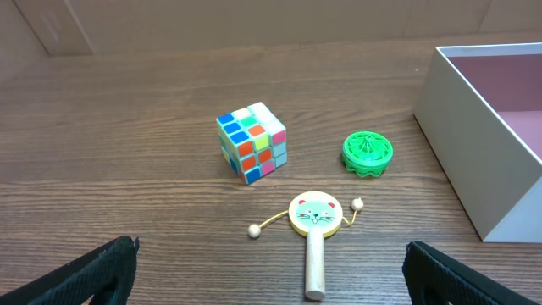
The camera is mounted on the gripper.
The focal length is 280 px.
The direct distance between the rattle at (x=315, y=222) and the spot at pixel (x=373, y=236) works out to 5.3 cm.
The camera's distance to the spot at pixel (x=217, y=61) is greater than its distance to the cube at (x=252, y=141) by 26.5 cm.
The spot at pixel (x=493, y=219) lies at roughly 22.1 cm from the camera.
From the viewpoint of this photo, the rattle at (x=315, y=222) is 24.9 cm away.
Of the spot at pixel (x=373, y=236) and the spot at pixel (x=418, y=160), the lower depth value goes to the spot at pixel (x=373, y=236).
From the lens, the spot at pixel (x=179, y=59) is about 55.2 cm away.
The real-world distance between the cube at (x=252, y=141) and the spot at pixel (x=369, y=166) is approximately 12.3 cm.
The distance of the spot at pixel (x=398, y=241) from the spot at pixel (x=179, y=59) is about 50.6 cm.
